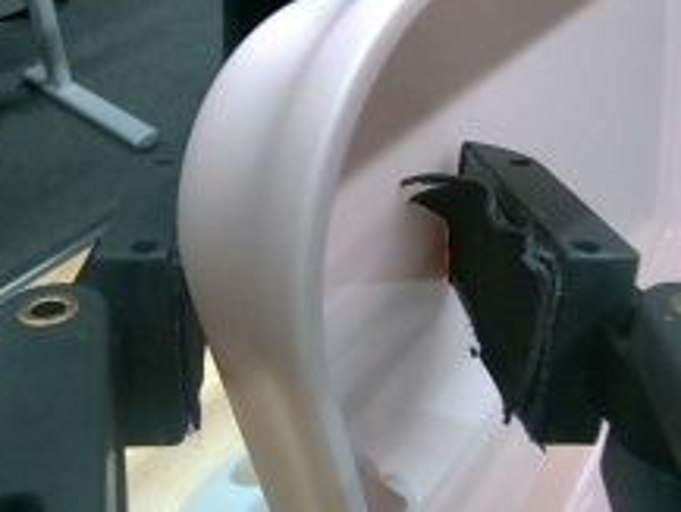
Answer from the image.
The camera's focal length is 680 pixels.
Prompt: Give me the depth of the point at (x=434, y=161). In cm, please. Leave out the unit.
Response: 13.0

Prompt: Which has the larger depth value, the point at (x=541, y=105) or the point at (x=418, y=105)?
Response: point at (x=541, y=105)

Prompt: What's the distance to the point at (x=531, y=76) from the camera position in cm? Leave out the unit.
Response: 15.7

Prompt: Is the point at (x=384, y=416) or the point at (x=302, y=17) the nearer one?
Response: point at (x=302, y=17)

